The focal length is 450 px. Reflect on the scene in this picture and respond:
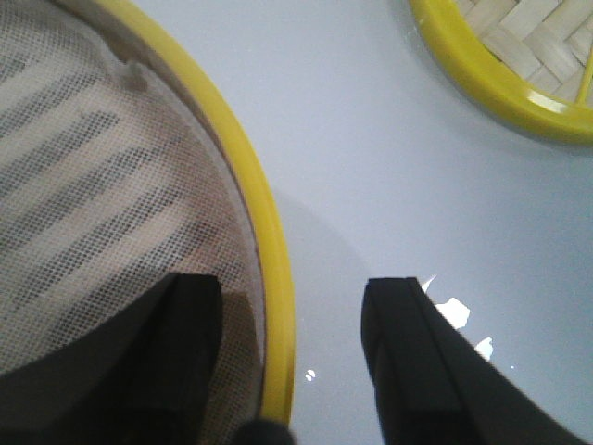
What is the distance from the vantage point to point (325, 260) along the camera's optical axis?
23.2cm

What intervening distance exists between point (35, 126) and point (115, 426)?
11.8cm

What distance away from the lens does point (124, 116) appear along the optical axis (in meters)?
0.160

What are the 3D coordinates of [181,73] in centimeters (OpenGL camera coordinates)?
(-3.4, 3.7, -13.2)

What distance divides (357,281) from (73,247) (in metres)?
0.135

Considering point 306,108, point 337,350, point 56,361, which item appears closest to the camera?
point 56,361

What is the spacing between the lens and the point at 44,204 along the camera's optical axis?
152mm

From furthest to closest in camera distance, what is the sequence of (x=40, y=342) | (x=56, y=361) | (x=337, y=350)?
(x=337, y=350) → (x=40, y=342) → (x=56, y=361)

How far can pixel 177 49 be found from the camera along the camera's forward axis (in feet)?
0.439

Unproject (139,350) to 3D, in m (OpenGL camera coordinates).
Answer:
(-0.029, -0.027, -0.084)

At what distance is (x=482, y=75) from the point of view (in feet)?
0.827

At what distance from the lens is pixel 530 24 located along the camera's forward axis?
249 mm

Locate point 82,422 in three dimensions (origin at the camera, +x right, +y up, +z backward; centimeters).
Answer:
(-3.1, -3.2, -6.6)

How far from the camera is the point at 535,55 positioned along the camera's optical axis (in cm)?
24.9

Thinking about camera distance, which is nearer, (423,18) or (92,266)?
(92,266)

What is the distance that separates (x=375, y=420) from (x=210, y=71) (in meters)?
0.195

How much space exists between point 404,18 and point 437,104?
0.055 metres

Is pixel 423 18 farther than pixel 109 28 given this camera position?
Yes

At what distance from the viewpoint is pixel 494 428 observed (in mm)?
65

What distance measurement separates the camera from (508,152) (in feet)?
0.846

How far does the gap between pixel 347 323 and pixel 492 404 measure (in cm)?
16.0

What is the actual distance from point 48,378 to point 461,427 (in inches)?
2.48

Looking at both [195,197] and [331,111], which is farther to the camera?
[331,111]
